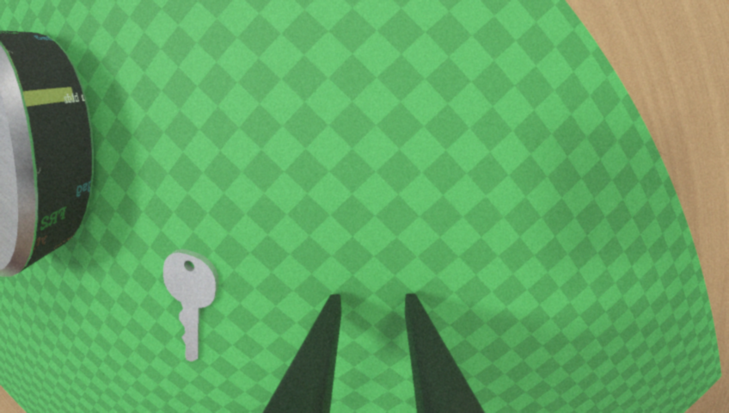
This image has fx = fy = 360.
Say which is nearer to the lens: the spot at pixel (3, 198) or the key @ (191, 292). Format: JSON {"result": "spot at pixel (3, 198)"}
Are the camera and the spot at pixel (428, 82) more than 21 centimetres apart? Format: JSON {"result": false}
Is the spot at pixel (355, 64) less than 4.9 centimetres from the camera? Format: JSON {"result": false}
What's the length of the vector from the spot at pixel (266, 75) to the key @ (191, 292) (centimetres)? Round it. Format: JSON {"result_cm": 7}
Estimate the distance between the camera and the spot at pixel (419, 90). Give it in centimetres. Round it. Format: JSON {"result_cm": 9}
